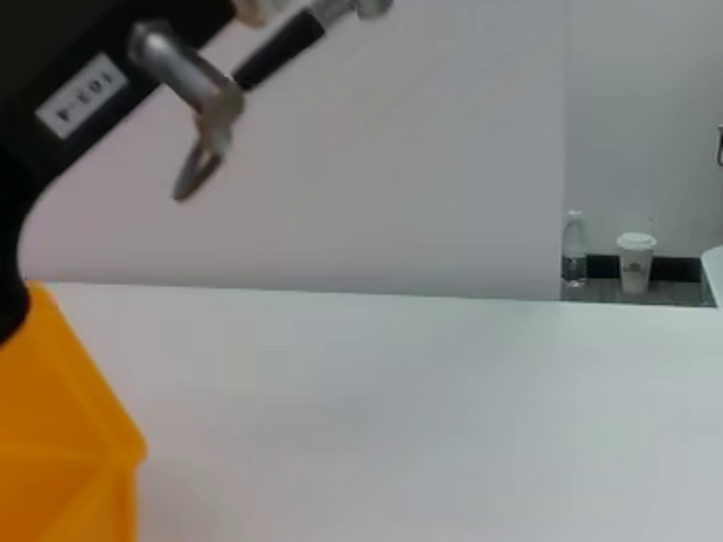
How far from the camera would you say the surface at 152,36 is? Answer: approximately 27.3 centimetres
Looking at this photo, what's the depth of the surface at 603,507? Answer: approximately 52.2 centimetres
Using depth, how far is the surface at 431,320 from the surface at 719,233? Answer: approximately 201.2 centimetres
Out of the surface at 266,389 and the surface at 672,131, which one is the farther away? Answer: the surface at 672,131
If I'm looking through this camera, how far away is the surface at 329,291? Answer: approximately 78.2 centimetres
